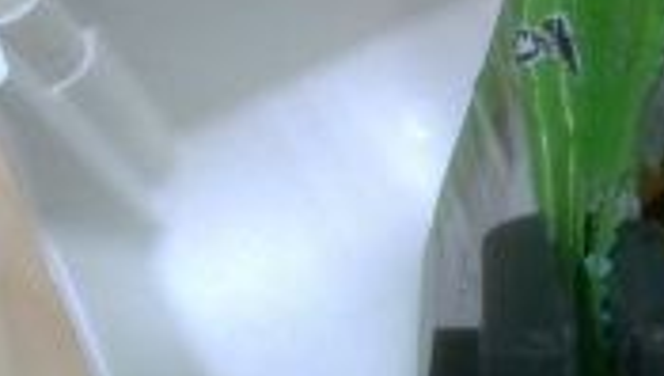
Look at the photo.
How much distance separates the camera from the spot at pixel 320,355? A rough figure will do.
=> 24 centimeters
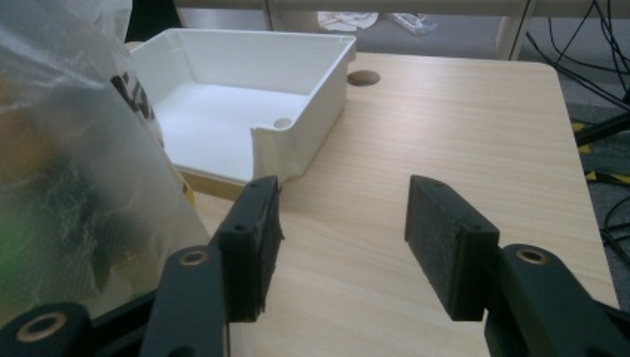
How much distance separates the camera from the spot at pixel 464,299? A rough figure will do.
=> 7 centimeters
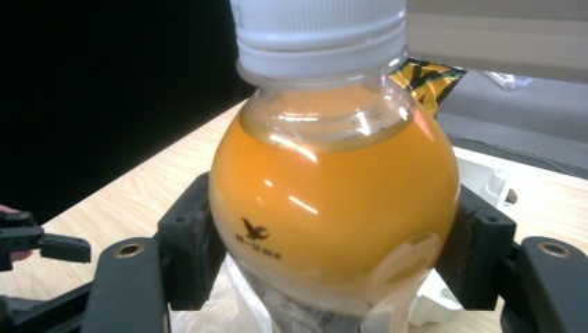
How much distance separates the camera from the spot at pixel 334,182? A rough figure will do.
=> 6 centimeters
